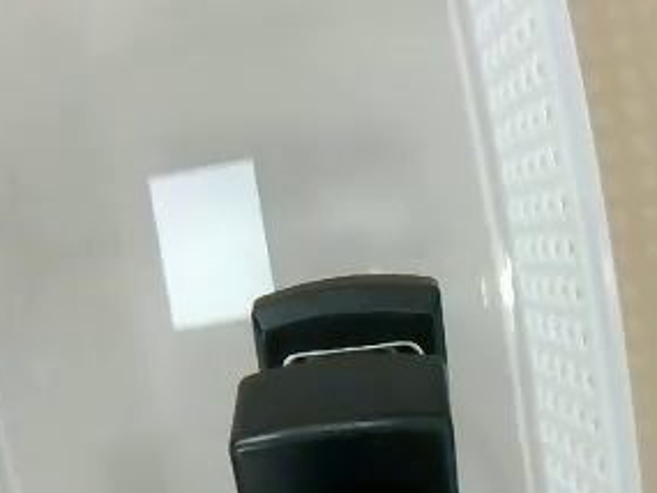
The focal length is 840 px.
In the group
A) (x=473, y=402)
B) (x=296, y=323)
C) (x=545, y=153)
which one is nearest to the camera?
(x=296, y=323)

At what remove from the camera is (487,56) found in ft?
0.861

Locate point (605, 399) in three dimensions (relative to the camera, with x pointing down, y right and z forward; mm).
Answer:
(38, 72, 208)

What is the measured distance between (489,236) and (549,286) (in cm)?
3.9

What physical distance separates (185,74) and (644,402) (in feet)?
0.636

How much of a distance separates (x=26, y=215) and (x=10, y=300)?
3.0cm

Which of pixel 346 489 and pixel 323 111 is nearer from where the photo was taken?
pixel 346 489

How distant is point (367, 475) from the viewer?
92 mm

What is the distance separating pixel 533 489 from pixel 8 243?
201 millimetres

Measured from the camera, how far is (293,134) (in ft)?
0.905

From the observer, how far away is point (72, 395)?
275mm

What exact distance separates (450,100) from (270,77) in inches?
2.35

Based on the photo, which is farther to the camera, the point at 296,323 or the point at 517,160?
the point at 517,160

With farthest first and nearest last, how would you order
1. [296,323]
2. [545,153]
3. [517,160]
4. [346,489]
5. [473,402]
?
[473,402], [517,160], [545,153], [296,323], [346,489]

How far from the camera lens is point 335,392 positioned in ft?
0.318

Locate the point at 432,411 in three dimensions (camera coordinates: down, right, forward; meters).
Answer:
(0.018, 0.012, 0.092)

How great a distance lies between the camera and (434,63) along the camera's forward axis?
27.6 cm

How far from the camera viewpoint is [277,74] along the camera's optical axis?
0.276 meters

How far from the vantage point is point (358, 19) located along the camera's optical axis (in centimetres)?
27.6

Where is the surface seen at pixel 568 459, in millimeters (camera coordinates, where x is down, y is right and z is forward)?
(64, 74, 244)

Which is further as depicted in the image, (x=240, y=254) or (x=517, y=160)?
(x=240, y=254)

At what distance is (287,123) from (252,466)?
19.5 centimetres

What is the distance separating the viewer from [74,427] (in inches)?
10.84
